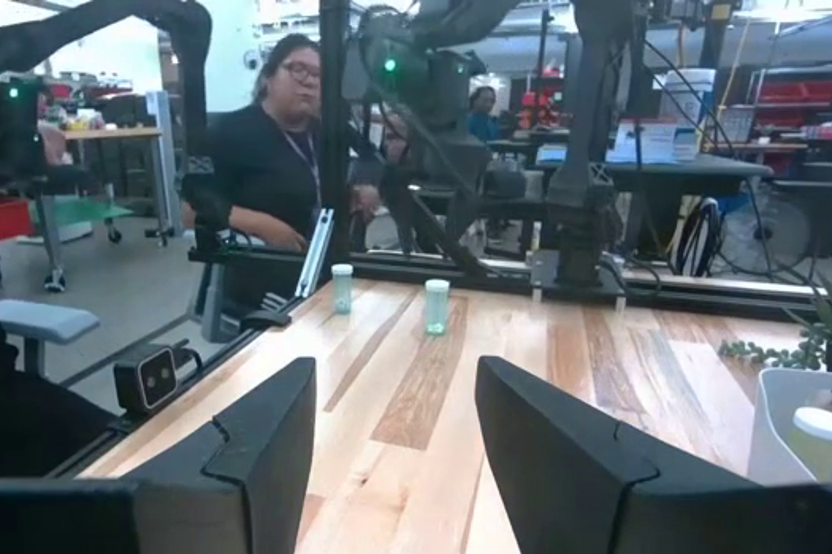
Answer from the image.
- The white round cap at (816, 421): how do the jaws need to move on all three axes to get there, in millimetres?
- Right: 278 millimeters; down: 132 millimeters; forward: 171 millimeters.
